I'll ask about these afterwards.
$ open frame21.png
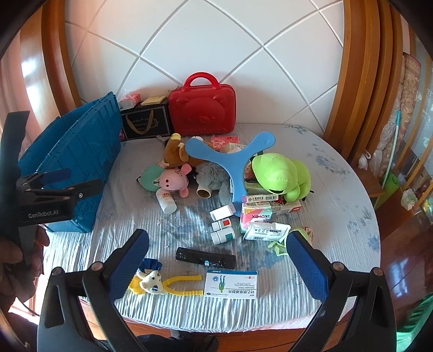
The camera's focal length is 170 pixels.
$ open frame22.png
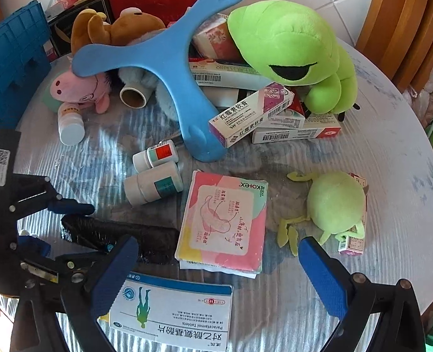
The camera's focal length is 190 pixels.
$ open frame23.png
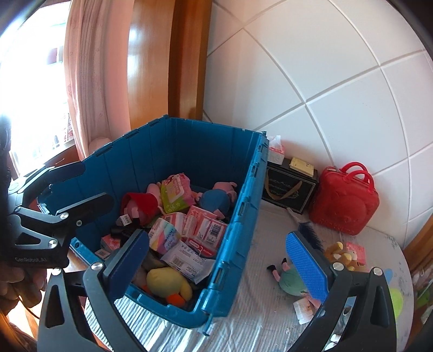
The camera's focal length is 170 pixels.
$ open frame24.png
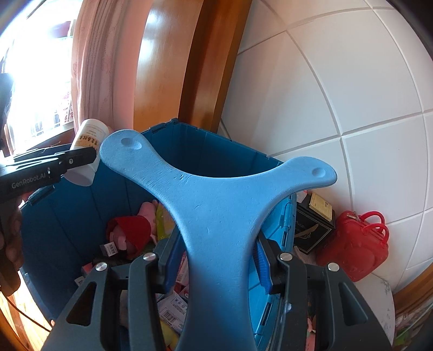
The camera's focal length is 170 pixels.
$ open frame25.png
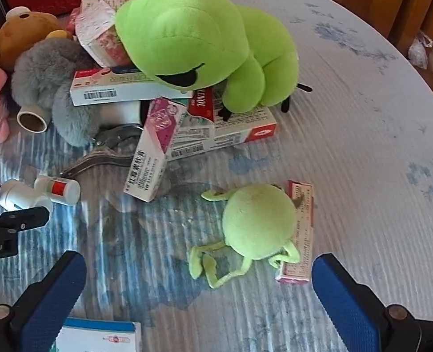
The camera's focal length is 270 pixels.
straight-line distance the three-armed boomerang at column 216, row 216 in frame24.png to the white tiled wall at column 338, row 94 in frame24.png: 57 centimetres
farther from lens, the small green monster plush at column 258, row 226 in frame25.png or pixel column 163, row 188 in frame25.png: pixel column 163, row 188 in frame25.png
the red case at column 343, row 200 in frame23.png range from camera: 48 centimetres
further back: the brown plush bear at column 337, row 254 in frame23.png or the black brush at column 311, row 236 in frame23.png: the black brush
